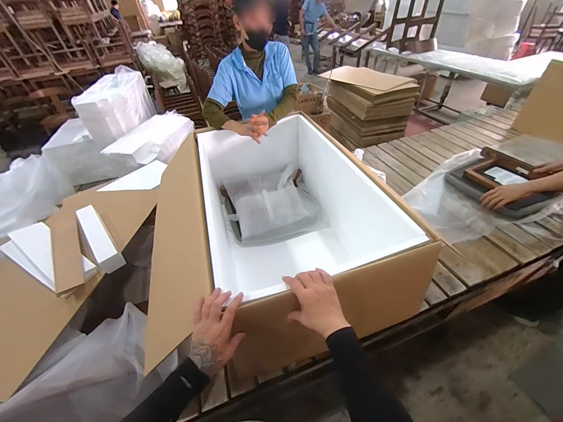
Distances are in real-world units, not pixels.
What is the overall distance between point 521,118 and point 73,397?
9.484 feet

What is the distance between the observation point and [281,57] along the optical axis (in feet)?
4.12

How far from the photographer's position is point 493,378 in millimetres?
1231

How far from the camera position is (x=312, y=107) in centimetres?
228.5

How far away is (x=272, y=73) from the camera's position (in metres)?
1.27

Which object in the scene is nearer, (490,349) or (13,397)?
(13,397)

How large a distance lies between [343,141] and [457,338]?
195.0 centimetres

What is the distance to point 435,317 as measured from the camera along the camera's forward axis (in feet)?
3.78

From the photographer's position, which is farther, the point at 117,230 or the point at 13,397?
the point at 117,230

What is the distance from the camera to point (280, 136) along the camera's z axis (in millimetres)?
1292

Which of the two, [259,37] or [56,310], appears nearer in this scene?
[56,310]

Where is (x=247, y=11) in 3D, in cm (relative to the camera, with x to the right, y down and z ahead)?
(-15.2, -90.2, 107.2)

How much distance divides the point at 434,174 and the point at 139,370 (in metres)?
1.79

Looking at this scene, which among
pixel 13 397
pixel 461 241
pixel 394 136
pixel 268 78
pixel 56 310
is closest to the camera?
pixel 13 397

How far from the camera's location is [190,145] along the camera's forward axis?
1161 mm

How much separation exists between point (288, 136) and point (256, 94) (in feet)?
0.94

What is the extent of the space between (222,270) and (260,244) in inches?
11.18

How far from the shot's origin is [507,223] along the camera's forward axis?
123.5 centimetres

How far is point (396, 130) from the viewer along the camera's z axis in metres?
2.44

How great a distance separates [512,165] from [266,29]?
1613 millimetres

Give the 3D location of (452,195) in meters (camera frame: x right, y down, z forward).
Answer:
(1.014, -0.094, 1.402)

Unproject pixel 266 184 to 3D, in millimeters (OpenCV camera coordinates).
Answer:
(-85, -151, 1367)

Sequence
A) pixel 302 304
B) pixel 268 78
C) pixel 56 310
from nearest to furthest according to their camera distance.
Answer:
pixel 302 304 < pixel 56 310 < pixel 268 78
